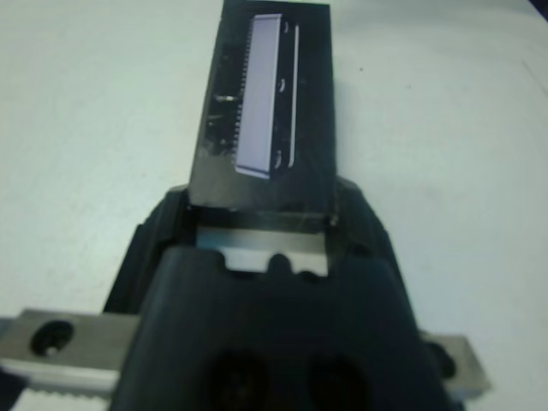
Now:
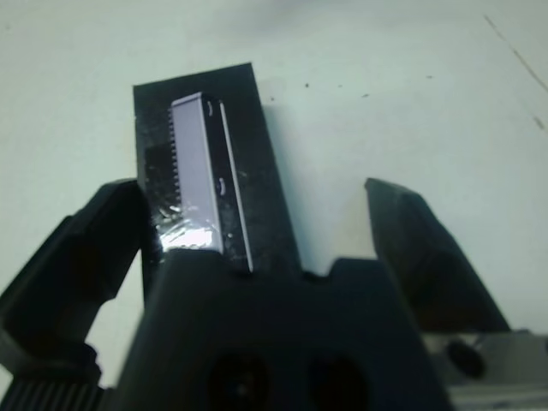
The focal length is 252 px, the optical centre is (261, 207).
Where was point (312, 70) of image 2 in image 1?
[369, 64]
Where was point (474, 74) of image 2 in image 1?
[510, 99]
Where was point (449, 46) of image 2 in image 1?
[491, 75]
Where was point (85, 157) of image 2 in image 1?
[156, 79]
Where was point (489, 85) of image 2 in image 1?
[522, 110]
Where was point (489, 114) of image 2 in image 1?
[520, 130]
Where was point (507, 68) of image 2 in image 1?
[539, 103]
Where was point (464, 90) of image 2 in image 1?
[500, 108]
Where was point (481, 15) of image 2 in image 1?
[522, 62]
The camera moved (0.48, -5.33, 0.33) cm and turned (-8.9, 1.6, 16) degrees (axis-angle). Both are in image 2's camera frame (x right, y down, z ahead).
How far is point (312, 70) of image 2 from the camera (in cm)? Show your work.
In image 1: (369, 64)
Lens distortion: small
Without the rotation = (369, 64) rotated by (8.9, -1.6, -16) degrees = (319, -18)
Shift in y = -18 - 70 = -88 px
Pixels from centre = -18 - 207 = -225 px
Depth = (focal length * move down - pixels from centre * move ahead) / shift = (252 * (-5.33) - (-225) * 0.33) / (-88) = (-1343.16 - (-74.25)) / (-88) = -1268.91 / (-88) = 14.4 cm
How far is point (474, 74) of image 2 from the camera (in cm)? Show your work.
In image 1: (510, 99)
Lens distortion: too large to triangulate
Depth by eye ≈ 13.2 cm
